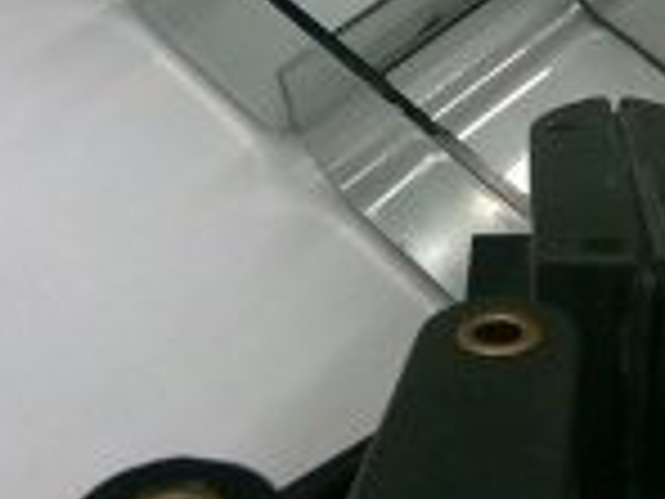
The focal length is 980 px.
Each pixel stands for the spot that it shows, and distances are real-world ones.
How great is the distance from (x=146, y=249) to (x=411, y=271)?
44 mm

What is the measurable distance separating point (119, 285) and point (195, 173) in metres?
0.023

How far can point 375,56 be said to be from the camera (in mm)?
169

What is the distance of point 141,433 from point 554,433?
101 mm

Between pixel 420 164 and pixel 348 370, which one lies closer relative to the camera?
pixel 420 164

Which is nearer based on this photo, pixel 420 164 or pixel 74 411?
pixel 420 164

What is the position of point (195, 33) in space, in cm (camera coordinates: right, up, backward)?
(-2.2, 3.6, -17.2)

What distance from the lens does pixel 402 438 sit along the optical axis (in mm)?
65

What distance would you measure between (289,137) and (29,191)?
44mm

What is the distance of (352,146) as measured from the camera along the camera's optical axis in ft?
0.469

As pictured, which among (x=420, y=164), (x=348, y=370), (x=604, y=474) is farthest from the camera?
(x=348, y=370)

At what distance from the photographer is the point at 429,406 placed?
0.221ft

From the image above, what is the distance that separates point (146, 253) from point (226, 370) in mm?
26

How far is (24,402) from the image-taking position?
15.9cm

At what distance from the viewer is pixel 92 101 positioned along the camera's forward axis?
0.614 ft

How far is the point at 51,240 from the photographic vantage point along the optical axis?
173 millimetres

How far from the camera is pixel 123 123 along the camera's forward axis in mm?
184

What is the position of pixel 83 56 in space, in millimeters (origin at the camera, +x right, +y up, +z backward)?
(-45, 36, -193)

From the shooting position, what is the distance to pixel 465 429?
65 mm

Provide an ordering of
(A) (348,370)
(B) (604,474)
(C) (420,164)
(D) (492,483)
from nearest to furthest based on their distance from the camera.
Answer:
(D) (492,483) → (B) (604,474) → (C) (420,164) → (A) (348,370)

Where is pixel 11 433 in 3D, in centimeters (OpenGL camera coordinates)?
(-4.6, -2.7, -15.6)
